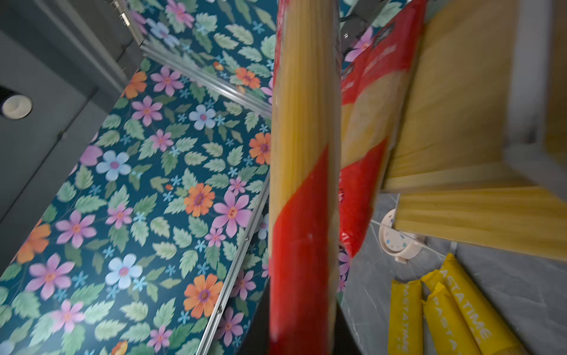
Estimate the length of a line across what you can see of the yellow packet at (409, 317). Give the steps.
Real size ≈ 7.3 cm
Endpoints: (389, 317), (422, 317)
Size in the image = 422 − 389 = 33 px
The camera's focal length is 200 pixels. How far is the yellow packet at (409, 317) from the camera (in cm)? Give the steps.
Depth = focal length × real size / size in the image = 200 × 7.3 / 33 = 44.2 cm
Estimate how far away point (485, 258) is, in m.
0.38
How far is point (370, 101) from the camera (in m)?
0.23
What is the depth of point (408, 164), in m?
0.17
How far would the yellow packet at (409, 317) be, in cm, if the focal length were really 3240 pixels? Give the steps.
Depth = focal length × real size / size in the image = 3240 × 7.3 / 33 = 716.7 cm
